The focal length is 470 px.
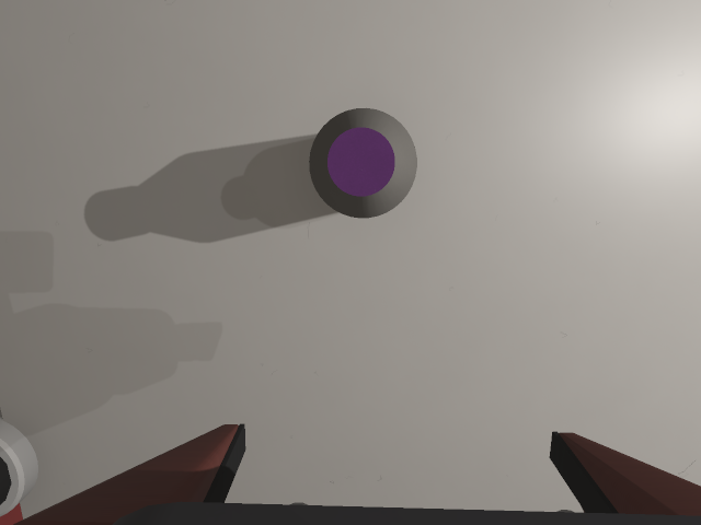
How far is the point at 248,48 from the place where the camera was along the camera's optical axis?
345 mm

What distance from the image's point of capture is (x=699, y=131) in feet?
1.12

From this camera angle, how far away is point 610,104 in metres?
0.34

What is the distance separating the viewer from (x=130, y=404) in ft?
1.32

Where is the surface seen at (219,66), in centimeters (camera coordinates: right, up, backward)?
(-9.7, 14.6, -34.8)

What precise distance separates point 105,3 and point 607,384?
19.19 inches

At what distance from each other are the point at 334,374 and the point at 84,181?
0.25 metres

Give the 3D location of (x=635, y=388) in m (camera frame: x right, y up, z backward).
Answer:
(0.233, -0.103, -0.382)

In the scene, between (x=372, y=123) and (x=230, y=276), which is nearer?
(x=372, y=123)

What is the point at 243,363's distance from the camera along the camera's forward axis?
392mm

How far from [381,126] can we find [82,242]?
27.9 centimetres

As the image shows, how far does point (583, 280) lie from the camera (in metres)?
0.37

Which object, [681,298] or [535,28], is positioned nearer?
[535,28]

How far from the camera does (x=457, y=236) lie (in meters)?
0.36

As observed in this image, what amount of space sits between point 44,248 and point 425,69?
0.33m

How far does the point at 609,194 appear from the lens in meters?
0.35

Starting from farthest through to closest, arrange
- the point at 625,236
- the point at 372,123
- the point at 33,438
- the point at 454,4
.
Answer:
the point at 33,438 → the point at 625,236 → the point at 454,4 → the point at 372,123
